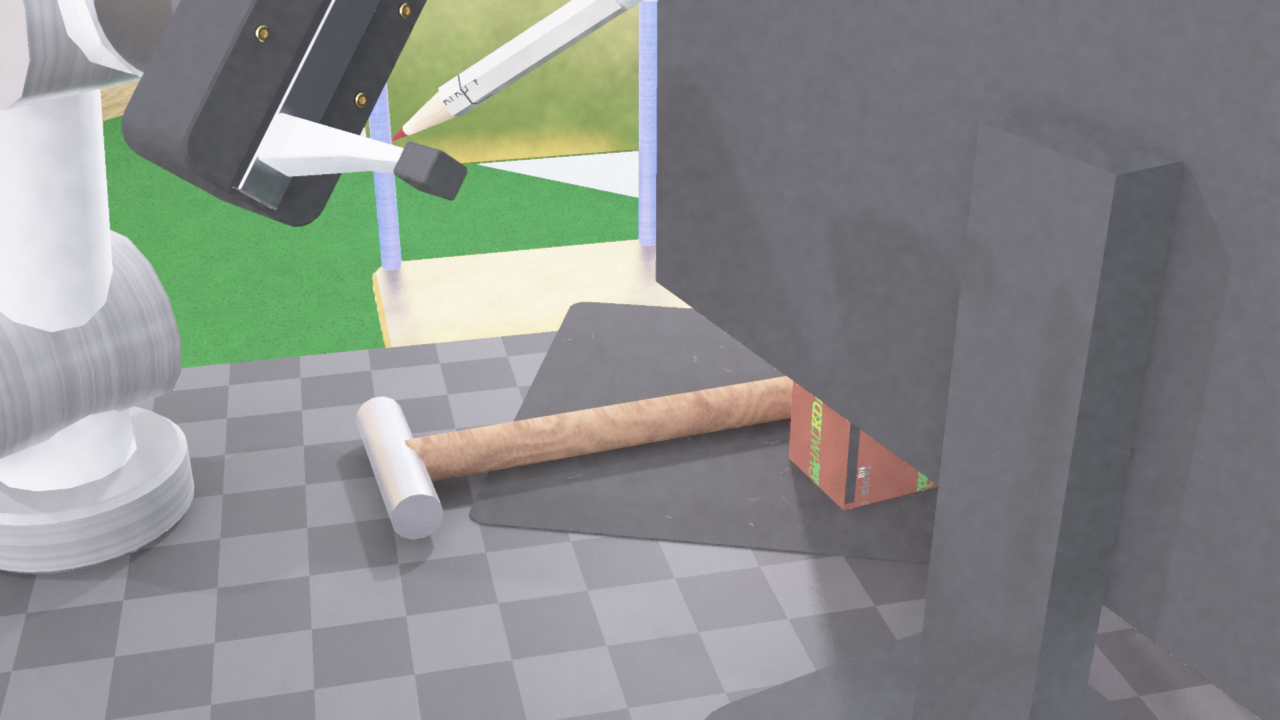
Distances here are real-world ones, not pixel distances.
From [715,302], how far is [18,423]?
0.329m

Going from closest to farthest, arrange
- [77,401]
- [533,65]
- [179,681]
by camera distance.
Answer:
1. [533,65]
2. [179,681]
3. [77,401]

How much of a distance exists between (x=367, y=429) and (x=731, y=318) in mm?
246

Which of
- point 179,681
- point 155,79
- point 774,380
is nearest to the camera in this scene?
point 155,79

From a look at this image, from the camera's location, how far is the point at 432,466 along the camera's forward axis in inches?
29.51

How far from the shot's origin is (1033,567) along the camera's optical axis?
17.29 inches

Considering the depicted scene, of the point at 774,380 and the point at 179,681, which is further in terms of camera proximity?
the point at 774,380

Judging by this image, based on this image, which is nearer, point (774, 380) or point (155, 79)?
point (155, 79)

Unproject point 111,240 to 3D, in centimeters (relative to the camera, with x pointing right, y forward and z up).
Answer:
(-26.4, 69.9, 6.0)

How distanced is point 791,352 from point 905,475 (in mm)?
185

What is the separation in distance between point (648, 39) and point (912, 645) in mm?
1440

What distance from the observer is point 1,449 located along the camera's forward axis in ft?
2.156

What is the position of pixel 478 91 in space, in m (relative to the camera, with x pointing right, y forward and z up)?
(-0.046, 0.398, 0.077)

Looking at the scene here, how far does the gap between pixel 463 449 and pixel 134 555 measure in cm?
17.5

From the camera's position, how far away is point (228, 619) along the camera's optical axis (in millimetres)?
657

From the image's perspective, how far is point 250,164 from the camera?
43.8cm

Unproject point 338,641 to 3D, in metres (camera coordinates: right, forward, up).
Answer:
(-0.139, 0.642, -0.129)

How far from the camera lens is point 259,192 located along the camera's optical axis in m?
0.443

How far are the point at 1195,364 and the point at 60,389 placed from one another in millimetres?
505

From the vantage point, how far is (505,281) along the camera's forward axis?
77.11 inches

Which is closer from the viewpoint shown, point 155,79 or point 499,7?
point 155,79

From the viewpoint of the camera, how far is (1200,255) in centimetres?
38.8

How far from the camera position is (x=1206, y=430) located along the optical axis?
1.311ft
